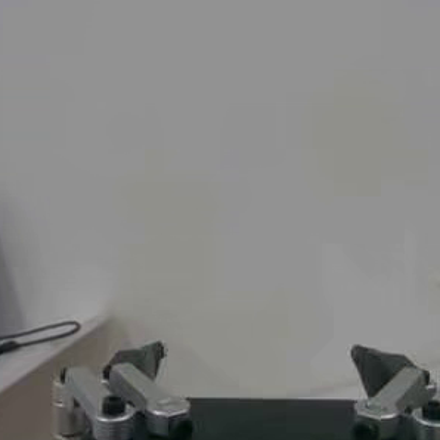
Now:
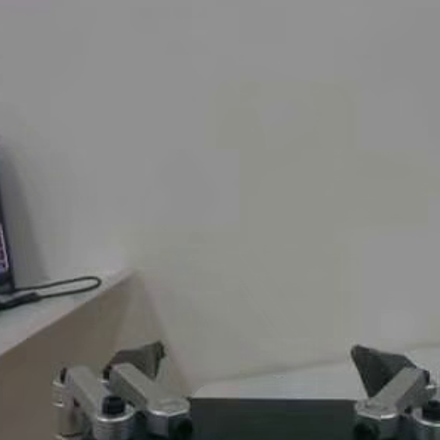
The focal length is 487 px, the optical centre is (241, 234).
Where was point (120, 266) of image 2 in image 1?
[98, 309]
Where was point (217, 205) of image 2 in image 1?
[193, 244]
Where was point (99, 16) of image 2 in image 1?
[70, 68]
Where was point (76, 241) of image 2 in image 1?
[54, 287]
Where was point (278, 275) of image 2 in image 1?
[256, 309]
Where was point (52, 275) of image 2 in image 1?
[30, 322]
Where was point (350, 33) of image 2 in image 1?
[311, 74]
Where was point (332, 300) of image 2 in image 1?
[311, 331]
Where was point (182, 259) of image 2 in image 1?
[161, 298]
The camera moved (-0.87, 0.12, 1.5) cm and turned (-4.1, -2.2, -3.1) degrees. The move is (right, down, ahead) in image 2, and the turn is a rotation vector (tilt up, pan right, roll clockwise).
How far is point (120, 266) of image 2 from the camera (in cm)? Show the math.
In image 1: (98, 309)
Lens distortion: small
With the camera's turn undone = (98, 309) rotated by (4.1, 2.2, 3.1) degrees = (116, 266)
Shift in x = 116 − 120 = -4 px, too small to triangulate
Estimated depth ≈ 77.4 cm
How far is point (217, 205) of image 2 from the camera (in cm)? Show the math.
In image 1: (193, 244)
Lens distortion: small
With the camera's turn undone = (193, 244) rotated by (4.1, 2.2, 3.1) degrees = (212, 207)
Shift in x = 212 − 217 = -5 px, too small to triangulate
Estimated depth ≈ 73.1 cm
